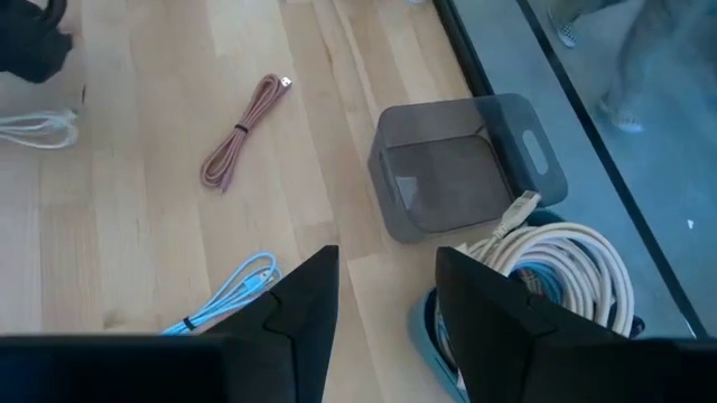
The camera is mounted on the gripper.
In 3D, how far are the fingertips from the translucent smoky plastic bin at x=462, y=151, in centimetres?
39.7

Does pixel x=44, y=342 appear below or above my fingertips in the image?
below

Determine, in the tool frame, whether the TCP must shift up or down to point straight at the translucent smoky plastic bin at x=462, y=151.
down

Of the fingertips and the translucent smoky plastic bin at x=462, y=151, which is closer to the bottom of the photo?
the fingertips

